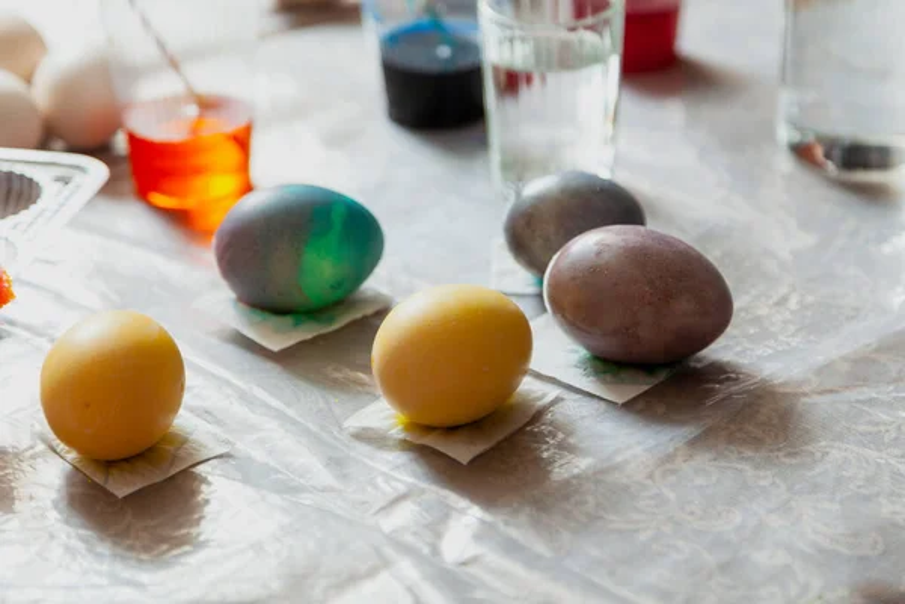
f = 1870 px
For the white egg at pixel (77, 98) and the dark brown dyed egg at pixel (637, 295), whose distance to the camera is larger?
white egg
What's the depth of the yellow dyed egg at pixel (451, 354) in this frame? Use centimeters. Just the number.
58
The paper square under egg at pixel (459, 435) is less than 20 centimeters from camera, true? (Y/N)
N
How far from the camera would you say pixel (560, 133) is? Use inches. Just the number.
30
